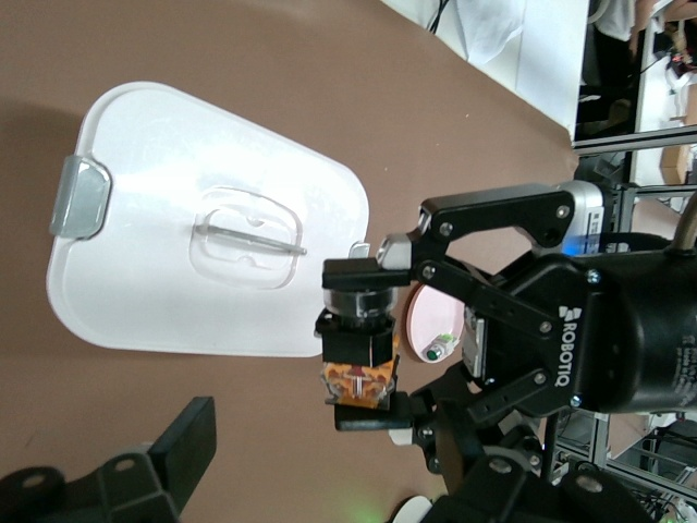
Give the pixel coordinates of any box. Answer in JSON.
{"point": [162, 251]}

